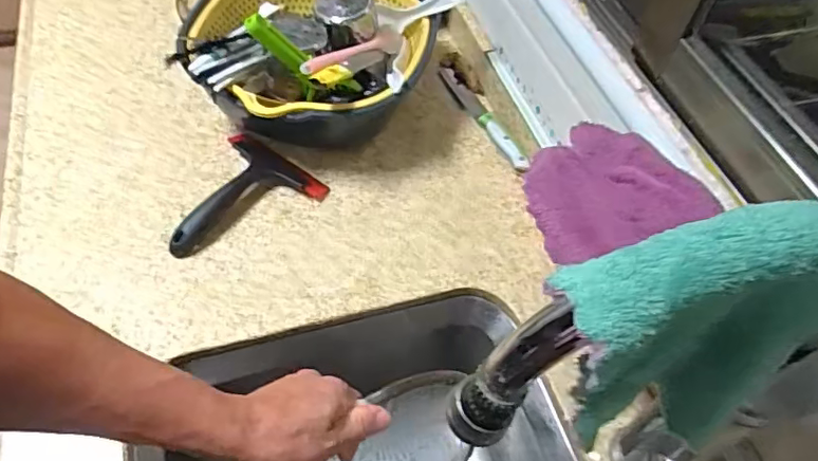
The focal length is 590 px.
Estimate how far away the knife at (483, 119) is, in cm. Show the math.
Edges: (440, 67), (528, 168)
True size across the view ≈ 17.2 cm
Size in the image = √((528 - 440)² + (168 - 67)²) = 134 px
Depth = focal length × true size / size in the image = 590 × 17.2 / 134 = 75.7 cm
